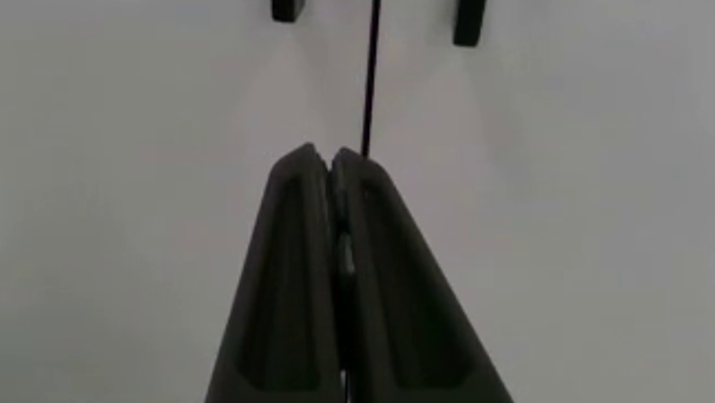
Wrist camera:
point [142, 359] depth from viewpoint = 51 centimeters
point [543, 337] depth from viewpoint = 43 centimeters
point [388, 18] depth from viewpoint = 32 centimeters
